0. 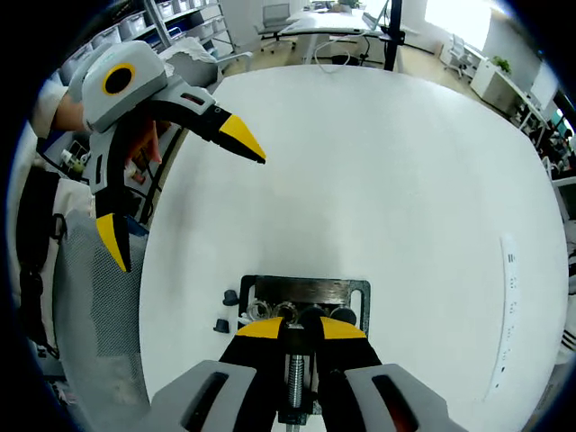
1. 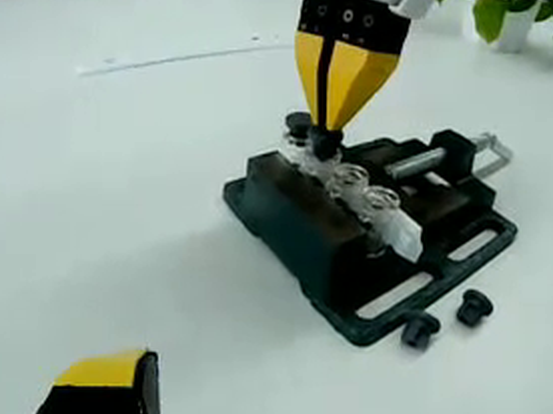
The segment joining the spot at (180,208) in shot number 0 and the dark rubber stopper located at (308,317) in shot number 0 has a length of 246mm.
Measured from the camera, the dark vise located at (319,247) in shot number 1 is 195mm away.
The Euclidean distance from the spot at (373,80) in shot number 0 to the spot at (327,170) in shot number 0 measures 311mm.
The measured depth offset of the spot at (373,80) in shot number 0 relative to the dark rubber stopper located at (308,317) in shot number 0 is 203mm.
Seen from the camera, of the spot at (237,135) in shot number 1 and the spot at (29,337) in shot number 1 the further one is the spot at (237,135) in shot number 1.
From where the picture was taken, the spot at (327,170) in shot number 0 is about 242mm away.
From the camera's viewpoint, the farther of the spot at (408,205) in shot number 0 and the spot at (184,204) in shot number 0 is the spot at (184,204) in shot number 0.
